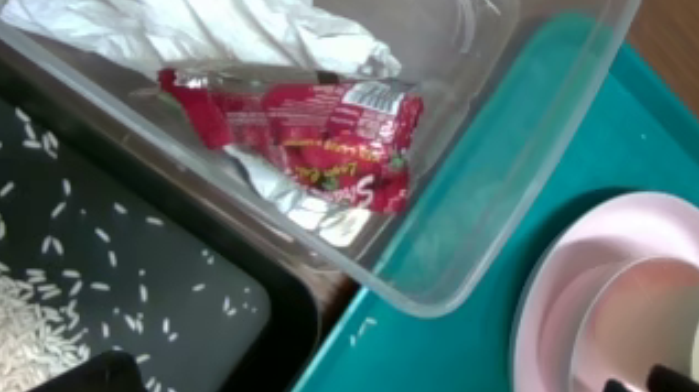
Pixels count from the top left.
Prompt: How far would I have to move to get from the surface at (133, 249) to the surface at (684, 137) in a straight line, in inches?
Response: approx. 12.8 inches

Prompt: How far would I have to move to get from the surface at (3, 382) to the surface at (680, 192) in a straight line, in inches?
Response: approx. 14.7 inches

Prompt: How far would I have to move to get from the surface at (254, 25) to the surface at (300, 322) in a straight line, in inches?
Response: approx. 5.5 inches

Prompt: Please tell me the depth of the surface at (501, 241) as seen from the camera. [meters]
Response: approx. 0.277 meters

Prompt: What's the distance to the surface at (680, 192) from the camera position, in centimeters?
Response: approx. 43.8 centimeters

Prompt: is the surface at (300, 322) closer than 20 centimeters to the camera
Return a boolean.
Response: false

